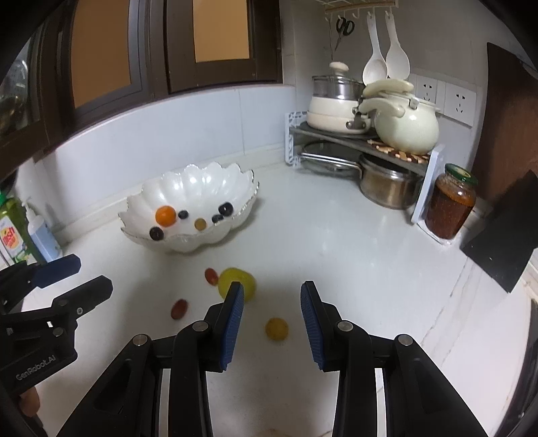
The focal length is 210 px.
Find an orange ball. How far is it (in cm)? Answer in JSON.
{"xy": [276, 329], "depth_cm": 21.2}
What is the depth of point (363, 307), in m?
0.24
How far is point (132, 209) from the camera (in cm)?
36.2
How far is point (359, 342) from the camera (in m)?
0.07
